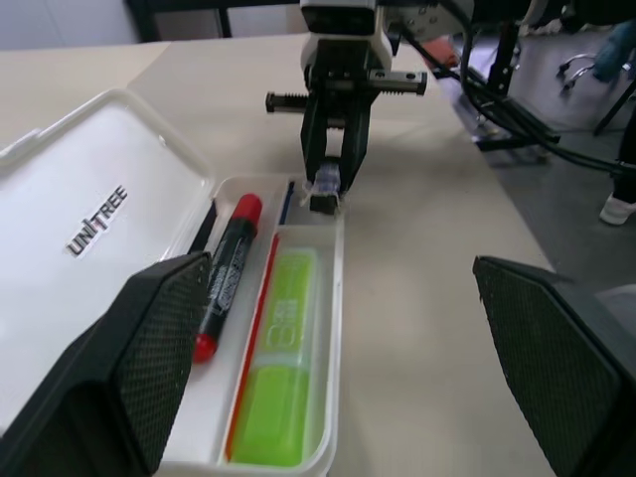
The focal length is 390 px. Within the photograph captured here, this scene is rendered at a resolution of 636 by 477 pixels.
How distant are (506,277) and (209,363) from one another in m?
0.142

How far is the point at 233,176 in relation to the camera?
0.272m

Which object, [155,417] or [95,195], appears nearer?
[155,417]

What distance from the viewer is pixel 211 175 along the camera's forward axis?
26.7 centimetres

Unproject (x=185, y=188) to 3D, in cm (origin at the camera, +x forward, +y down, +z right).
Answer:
(24.6, -3.3, -8.2)

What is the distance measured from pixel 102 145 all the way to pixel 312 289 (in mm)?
132

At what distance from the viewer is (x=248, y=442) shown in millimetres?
148

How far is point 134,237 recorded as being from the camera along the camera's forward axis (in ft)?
0.645

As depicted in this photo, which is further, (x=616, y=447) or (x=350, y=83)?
(x=350, y=83)

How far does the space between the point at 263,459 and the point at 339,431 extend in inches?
1.23

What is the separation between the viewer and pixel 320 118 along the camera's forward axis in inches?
10.25

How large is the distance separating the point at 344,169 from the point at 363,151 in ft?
0.057

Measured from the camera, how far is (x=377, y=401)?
16.3 cm

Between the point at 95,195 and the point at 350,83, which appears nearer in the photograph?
the point at 95,195

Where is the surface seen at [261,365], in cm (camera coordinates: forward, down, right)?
(16.9, 5.4, -2.3)

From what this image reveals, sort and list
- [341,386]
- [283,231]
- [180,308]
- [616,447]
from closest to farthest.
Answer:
[616,447] < [180,308] < [341,386] < [283,231]

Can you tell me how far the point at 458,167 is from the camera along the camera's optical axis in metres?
0.299

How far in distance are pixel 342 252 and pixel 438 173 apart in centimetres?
12.3

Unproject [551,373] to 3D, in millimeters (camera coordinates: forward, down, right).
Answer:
(70, 24, 42)

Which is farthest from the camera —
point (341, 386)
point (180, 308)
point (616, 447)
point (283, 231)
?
point (283, 231)

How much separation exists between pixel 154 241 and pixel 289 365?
0.098 meters

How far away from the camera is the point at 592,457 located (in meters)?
0.061

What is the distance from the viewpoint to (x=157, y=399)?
0.227 feet
